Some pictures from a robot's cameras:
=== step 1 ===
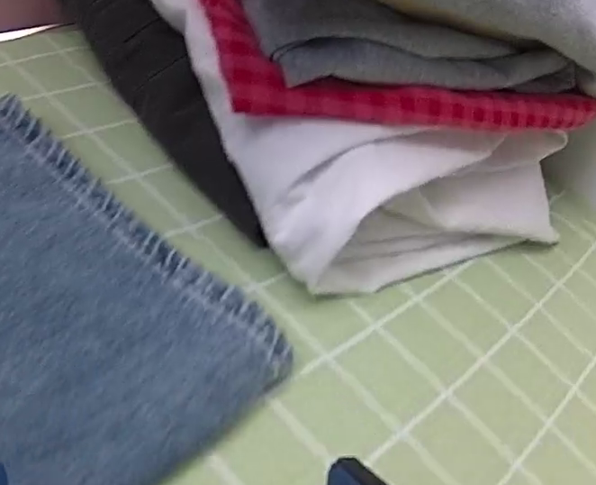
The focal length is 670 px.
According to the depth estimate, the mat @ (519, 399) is 31.2cm from the camera.
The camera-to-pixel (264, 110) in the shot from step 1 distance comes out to 29.3cm.
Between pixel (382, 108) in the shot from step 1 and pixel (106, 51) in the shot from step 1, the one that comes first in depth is pixel (382, 108) in the shot from step 1.
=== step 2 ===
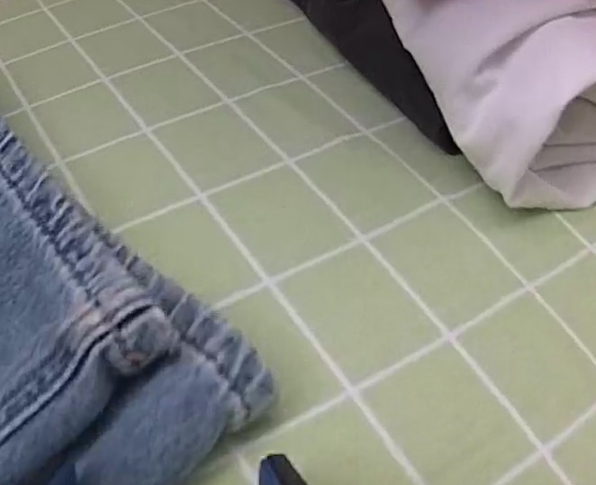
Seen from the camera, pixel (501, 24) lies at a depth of 22.2cm.
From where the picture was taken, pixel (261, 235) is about 22.9cm away.
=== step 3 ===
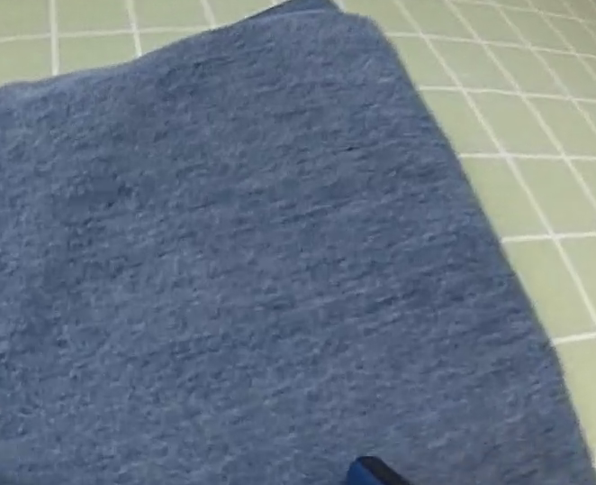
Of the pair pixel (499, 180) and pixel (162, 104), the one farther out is pixel (499, 180).
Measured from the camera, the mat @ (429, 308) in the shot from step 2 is 21.2cm away.
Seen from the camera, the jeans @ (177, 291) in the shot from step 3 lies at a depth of 16.9cm.
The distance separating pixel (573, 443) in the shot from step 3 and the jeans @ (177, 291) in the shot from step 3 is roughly 11.1cm.
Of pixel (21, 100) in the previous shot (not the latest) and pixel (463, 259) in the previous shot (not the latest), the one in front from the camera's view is pixel (463, 259) in the previous shot (not the latest).
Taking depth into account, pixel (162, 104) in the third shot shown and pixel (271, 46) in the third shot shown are 4.0cm apart.
